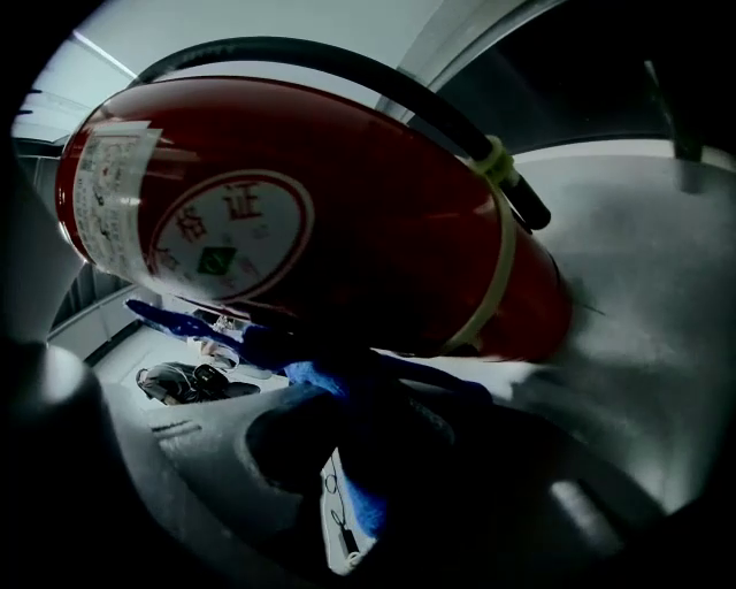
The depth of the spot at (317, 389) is 8.8 cm.
